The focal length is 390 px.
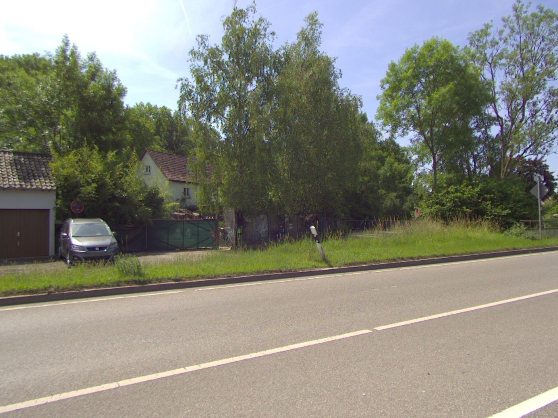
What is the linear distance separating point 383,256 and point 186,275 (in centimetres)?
617

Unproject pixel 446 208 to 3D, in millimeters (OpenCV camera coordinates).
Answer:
(10291, -59, 25043)

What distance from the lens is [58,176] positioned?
57.4ft

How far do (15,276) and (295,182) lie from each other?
15.5 metres

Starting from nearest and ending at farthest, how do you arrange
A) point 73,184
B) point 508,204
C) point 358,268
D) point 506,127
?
point 358,268, point 73,184, point 508,204, point 506,127

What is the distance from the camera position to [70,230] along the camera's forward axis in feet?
50.9

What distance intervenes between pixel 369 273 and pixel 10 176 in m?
16.0

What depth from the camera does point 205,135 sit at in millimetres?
20775

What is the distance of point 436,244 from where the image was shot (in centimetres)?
1454

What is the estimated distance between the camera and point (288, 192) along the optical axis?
2154cm

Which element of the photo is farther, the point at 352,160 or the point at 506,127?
the point at 506,127

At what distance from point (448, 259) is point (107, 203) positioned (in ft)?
48.9

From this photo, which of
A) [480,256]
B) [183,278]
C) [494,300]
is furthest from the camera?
[480,256]

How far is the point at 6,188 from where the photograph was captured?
16164mm

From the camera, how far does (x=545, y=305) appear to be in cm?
671

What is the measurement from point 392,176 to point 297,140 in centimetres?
3690

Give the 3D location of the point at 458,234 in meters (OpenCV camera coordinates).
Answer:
(7.82, 1.11, 17.81)

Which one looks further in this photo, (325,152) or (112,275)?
(325,152)

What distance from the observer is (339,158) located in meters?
22.1

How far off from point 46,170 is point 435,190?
2279 cm

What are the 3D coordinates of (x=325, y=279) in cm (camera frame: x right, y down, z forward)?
(103, 152, 887)

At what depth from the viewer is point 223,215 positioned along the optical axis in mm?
21033
